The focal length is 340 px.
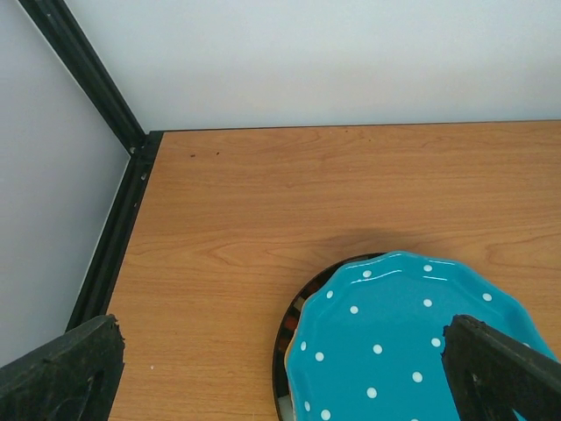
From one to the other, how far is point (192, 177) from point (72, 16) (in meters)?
0.230

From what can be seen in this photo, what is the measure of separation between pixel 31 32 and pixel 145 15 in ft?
0.404

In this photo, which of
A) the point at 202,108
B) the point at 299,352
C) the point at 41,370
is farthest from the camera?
the point at 202,108

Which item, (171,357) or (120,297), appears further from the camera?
(120,297)

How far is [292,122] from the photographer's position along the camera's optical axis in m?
0.513

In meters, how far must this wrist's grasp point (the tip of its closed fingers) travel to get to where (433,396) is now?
0.227

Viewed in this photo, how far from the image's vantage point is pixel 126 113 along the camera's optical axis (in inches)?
20.13

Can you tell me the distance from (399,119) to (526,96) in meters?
0.158

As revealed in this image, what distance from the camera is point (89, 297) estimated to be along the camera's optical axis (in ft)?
1.388

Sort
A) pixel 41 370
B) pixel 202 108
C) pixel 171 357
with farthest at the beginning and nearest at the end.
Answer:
1. pixel 202 108
2. pixel 171 357
3. pixel 41 370

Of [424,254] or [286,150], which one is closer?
[424,254]

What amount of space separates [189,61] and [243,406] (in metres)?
0.401

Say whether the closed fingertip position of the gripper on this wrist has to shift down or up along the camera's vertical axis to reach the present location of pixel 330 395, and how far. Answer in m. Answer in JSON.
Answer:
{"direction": "down", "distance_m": 0.111}

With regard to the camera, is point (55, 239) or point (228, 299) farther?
point (55, 239)

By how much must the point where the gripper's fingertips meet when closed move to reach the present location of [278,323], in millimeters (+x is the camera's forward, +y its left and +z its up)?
(260, 1, -81)

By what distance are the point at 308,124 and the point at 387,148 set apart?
0.123m

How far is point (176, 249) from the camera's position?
1.357 feet

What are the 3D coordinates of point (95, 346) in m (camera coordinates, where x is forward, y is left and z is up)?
(0.082, 0.044, -0.033)

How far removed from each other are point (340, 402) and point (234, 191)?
0.275 m

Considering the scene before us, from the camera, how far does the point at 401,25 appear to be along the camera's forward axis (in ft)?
1.234

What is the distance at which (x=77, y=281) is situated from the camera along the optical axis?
1.449 ft

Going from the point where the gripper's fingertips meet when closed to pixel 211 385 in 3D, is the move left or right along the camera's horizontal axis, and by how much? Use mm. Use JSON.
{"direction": "left", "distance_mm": 65}

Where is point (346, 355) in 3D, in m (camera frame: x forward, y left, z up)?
(0.284, -0.057, -0.120)

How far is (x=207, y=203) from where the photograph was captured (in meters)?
0.446

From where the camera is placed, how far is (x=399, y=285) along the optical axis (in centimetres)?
30.8

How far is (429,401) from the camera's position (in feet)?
0.843

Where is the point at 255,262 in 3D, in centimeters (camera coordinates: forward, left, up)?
(39.4, 2.5, -5.9)
